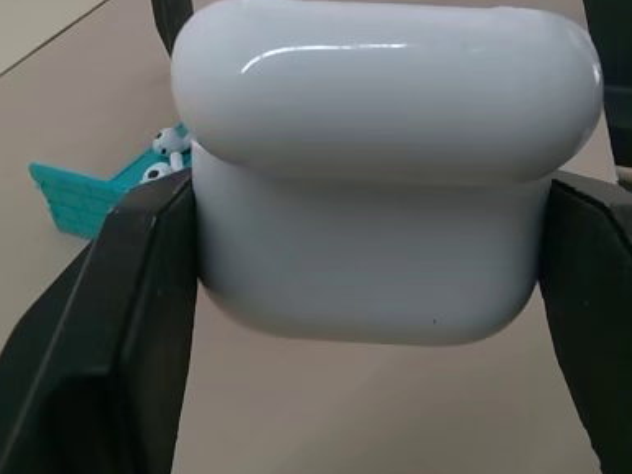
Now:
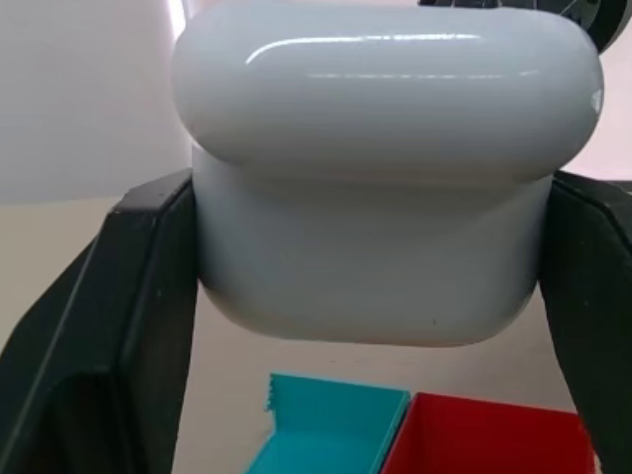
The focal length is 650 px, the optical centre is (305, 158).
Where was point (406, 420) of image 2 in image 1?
hidden
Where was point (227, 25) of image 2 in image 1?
moved
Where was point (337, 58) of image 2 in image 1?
moved
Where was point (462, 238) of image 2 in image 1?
moved
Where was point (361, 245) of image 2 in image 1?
moved
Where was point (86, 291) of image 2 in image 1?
on the gripper
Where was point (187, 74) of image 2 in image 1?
moved
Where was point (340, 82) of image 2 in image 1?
moved
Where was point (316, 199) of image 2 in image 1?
moved
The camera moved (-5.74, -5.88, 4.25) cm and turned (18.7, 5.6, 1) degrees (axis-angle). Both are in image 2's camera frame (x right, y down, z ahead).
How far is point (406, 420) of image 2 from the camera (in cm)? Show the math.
Same point in image 1: hidden, so can't triangulate
Depth by eye ≈ 26.0 cm
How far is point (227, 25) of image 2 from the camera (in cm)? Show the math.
Same point in image 1: it moved, so can't triangulate
Depth by eye ≈ 7.6 cm
